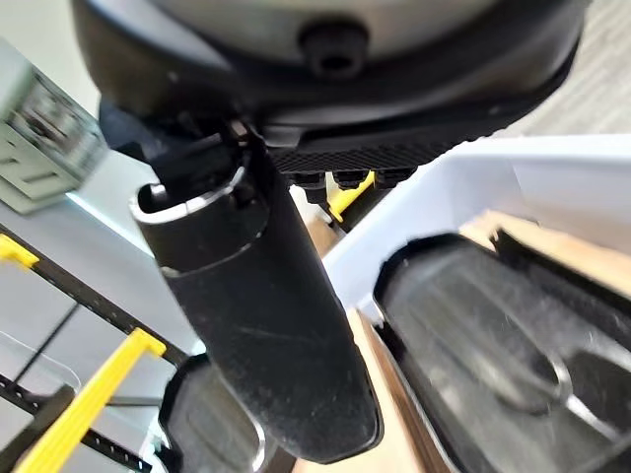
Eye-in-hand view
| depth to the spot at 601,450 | 5.6 inches |
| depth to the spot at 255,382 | 2.6 inches |
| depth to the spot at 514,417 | 7.1 inches |
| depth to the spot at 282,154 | 2.4 inches |
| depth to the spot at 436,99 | 1.9 inches |
